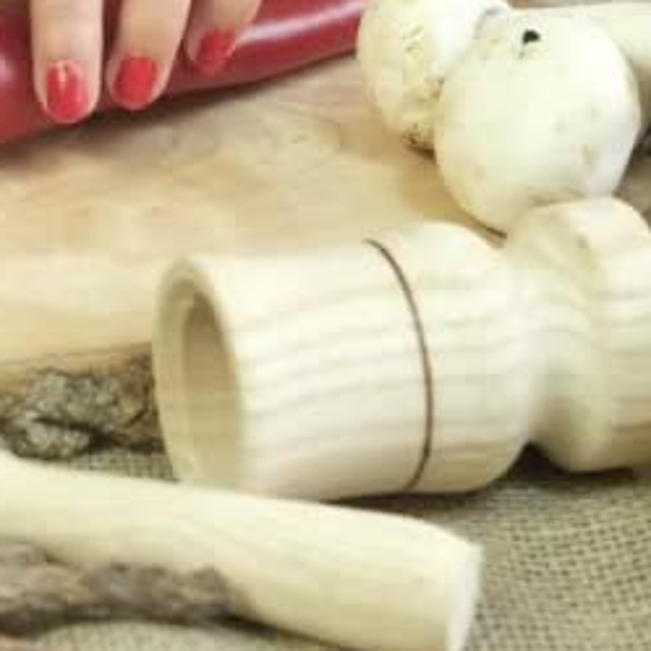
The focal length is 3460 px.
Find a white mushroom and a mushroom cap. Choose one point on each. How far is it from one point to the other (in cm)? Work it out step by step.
White mushroom: pixel (453, 19), depth ≈ 85.9 cm
Mushroom cap: pixel (537, 116), depth ≈ 82.6 cm
Offset in the image plane ≈ 2.9 cm
Depth offset = 85.9 − 82.6 = 3.3 cm
Distance = √(offset in the image plane² + depth offset²) = √(2.9² + 3.3²) = 4.4 cm
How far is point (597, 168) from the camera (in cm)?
83.0
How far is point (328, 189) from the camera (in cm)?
85.9
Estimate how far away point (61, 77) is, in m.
0.855
